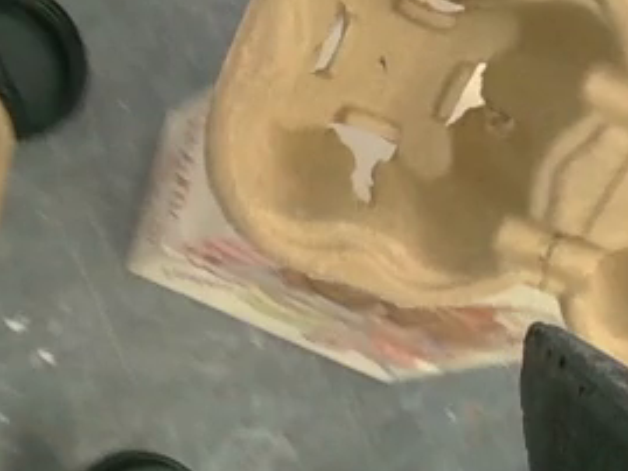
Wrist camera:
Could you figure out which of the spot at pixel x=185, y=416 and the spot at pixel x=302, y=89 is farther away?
spot at pixel x=185, y=416
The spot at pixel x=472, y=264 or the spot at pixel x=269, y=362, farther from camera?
spot at pixel x=269, y=362
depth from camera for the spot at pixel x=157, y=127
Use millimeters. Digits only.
636
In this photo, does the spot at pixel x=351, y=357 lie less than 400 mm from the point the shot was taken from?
no
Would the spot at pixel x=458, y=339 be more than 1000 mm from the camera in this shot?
no
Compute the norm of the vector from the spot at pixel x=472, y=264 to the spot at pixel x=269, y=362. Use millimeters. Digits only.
381
